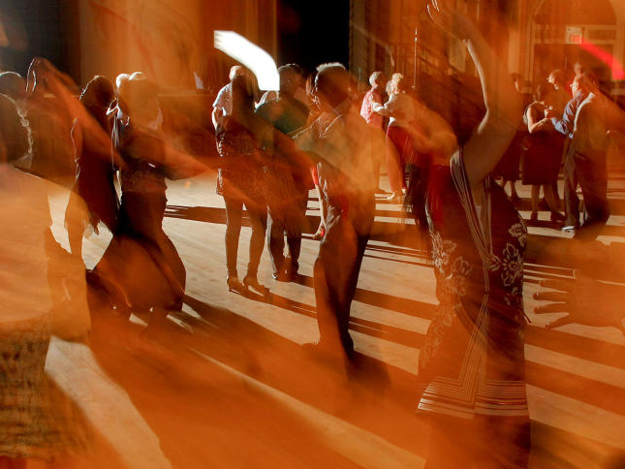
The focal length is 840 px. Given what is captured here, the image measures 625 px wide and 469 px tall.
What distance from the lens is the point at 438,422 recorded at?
7.12ft

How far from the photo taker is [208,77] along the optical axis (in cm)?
1882

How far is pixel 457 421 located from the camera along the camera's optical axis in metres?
2.13

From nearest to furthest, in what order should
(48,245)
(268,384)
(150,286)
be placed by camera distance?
(48,245), (268,384), (150,286)

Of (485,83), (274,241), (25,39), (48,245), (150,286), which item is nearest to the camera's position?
(485,83)

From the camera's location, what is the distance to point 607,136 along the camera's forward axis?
823cm

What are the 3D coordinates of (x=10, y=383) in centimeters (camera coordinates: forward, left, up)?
(269, 95, -47)

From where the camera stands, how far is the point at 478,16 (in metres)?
2.20

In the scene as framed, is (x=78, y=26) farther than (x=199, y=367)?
Yes

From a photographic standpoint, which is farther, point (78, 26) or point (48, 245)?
point (78, 26)

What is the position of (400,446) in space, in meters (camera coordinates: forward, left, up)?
(3.78, -0.40, -0.97)

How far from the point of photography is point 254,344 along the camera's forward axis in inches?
210

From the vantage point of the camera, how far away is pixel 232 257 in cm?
675

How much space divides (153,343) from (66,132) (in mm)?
2279

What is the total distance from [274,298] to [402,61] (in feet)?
40.8

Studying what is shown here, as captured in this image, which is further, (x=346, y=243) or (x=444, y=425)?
(x=346, y=243)

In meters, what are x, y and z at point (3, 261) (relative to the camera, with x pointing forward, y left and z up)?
(2.64, 0.95, -0.08)

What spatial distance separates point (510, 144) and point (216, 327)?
12.7 feet

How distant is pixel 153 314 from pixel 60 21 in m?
14.6

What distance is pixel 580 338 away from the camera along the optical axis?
5.44m

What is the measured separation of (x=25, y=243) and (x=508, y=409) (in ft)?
5.09

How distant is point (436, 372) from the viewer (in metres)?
2.19

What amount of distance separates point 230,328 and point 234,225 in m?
1.10
